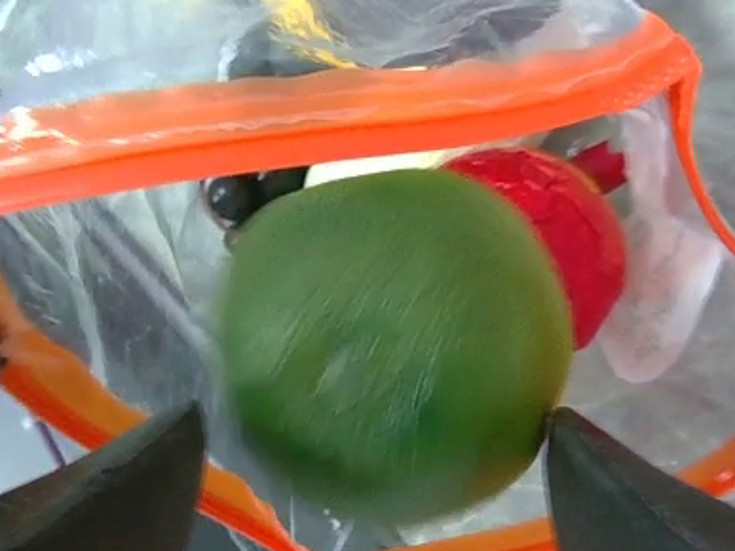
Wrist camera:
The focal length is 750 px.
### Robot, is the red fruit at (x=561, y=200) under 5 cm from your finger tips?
no

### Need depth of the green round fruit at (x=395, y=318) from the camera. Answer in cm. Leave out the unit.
12.8

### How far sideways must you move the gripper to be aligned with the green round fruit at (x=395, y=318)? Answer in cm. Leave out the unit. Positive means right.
+0.5

